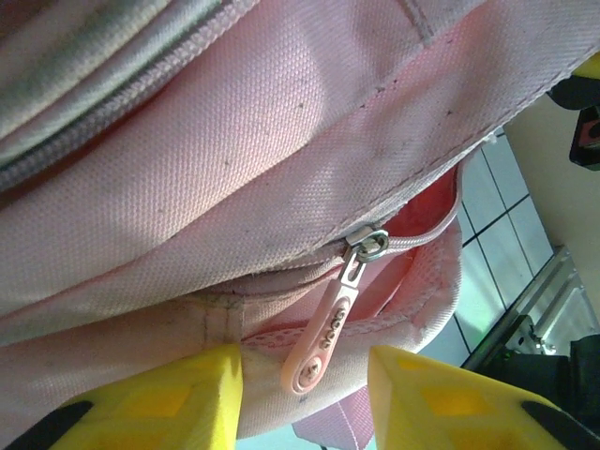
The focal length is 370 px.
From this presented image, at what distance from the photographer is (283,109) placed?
0.07m

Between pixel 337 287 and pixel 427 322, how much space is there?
0.172 ft

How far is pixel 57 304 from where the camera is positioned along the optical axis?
0.227 feet

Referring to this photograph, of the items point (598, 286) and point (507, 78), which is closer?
point (507, 78)

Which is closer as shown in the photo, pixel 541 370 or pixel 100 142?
pixel 100 142

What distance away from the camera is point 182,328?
0.291 ft

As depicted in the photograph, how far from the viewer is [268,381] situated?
94mm

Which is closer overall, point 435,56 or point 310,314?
point 435,56

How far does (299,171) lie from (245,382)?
5.4 centimetres

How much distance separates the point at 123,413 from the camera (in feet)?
0.20

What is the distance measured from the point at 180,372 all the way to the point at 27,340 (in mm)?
36

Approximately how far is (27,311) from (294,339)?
0.196 ft

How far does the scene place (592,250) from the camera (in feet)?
1.88

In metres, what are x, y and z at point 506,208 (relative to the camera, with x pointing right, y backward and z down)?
(0.287, -0.507, -0.025)

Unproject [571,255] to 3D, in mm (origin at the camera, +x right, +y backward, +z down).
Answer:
(442, -594, 46)

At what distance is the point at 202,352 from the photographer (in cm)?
8.4

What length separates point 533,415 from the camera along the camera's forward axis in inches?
2.37
